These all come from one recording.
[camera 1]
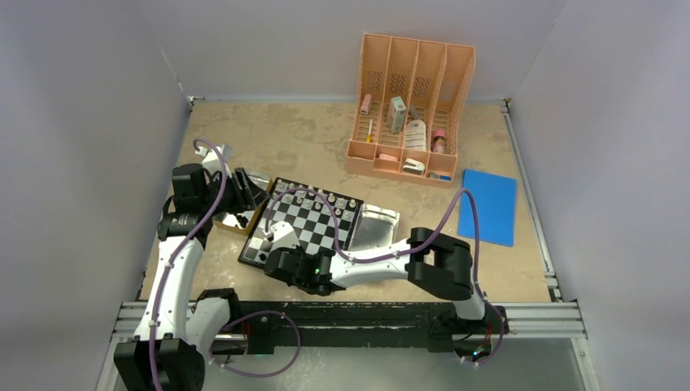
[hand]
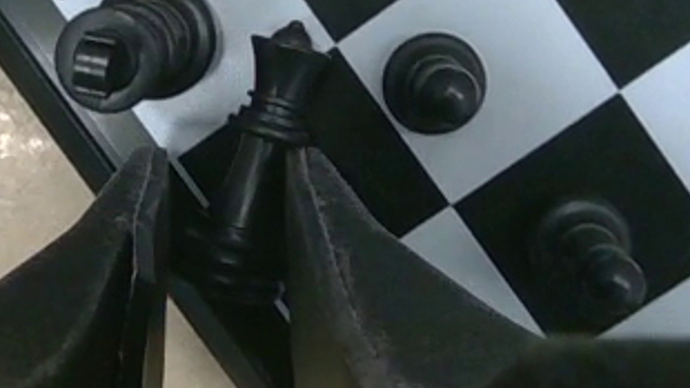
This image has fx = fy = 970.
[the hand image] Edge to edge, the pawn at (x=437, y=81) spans 1.5 cm.
